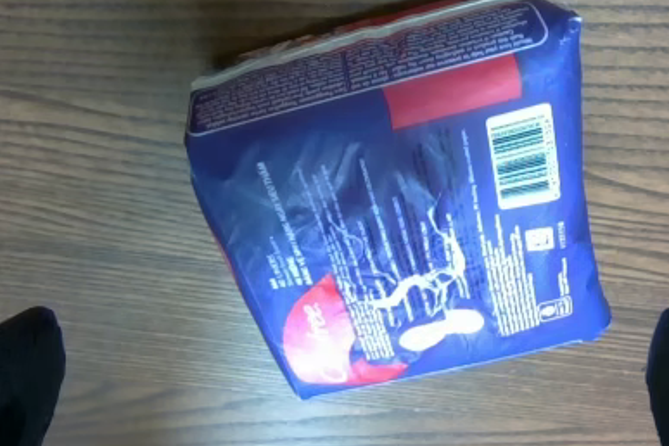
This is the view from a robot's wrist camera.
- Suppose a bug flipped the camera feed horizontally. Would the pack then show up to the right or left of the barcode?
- Right
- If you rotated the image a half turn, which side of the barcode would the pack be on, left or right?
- Right
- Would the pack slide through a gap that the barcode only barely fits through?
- No
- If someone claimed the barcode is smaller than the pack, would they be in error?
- No
